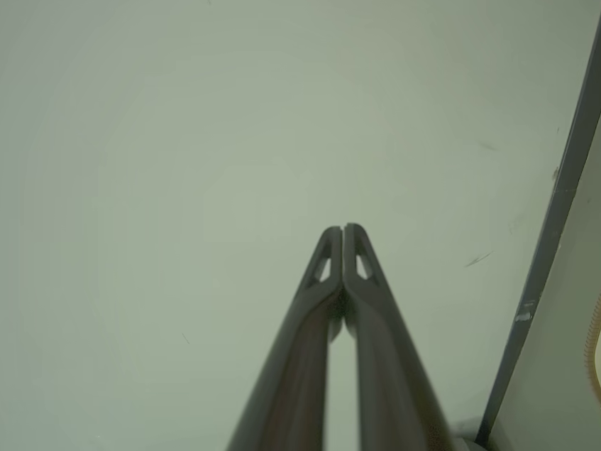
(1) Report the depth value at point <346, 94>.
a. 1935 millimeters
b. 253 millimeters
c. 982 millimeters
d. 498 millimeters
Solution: d
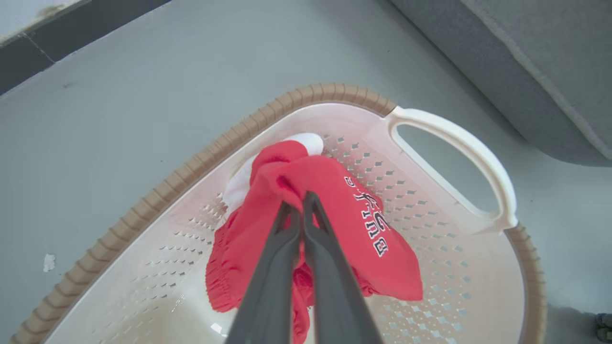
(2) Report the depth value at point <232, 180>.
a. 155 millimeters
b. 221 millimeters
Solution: a
